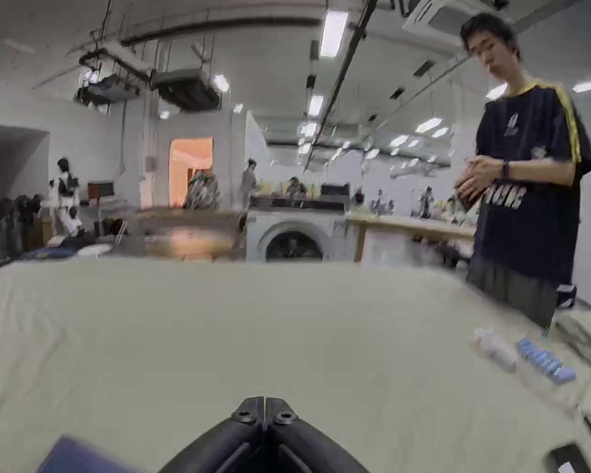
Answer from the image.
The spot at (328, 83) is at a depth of 7.48 m.
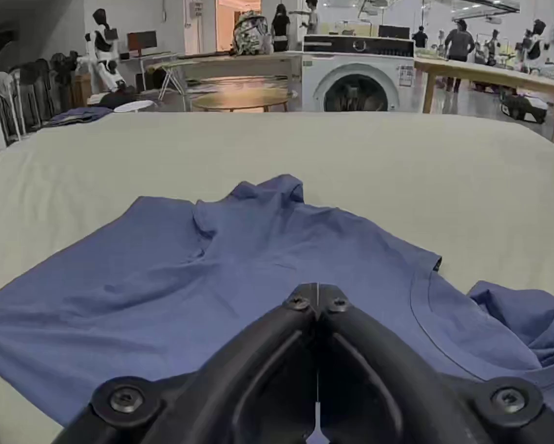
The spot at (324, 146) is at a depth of 0.62 m.
